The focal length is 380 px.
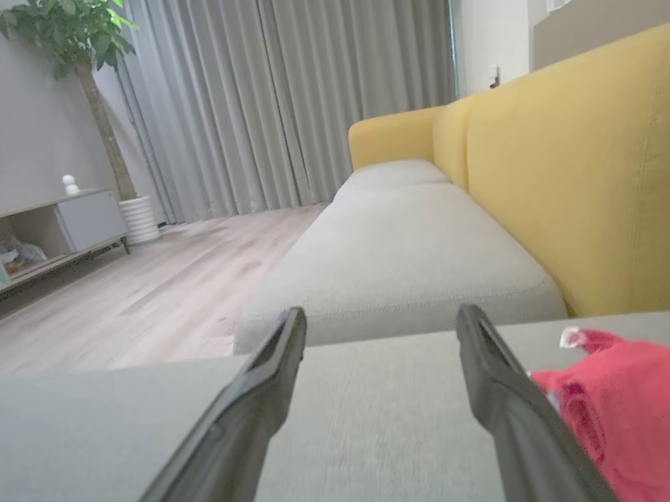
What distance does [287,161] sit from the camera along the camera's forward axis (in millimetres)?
3765

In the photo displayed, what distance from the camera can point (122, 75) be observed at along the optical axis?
147.25 inches

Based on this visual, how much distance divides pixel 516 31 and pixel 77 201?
268.8cm

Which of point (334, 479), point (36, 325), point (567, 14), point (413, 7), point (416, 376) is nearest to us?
point (334, 479)

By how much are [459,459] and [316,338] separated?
394 mm

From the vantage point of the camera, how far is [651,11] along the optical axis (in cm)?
78.3

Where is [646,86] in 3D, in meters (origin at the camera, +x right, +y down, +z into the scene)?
(0.374, -0.201, 0.431)

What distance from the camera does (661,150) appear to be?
422mm

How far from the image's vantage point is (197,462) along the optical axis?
63mm

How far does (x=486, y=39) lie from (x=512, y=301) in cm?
217.1

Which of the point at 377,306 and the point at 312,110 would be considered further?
the point at 312,110

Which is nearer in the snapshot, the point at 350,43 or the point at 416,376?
the point at 416,376

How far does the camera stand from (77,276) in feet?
8.672

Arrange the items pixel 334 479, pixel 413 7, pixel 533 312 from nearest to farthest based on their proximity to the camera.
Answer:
1. pixel 334 479
2. pixel 533 312
3. pixel 413 7

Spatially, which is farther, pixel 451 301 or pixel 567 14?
pixel 567 14

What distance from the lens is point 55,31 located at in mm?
2732

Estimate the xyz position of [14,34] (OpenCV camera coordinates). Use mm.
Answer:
(-2109, -1426, 2761)

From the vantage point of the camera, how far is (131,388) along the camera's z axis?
422 mm

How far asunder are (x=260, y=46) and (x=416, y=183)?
2545 millimetres

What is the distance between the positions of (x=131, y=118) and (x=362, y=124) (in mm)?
2283

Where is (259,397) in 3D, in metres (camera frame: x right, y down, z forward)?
(-0.016, 0.030, 0.078)

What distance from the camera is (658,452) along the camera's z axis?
0.155 m

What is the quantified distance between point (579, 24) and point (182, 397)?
1.417 m
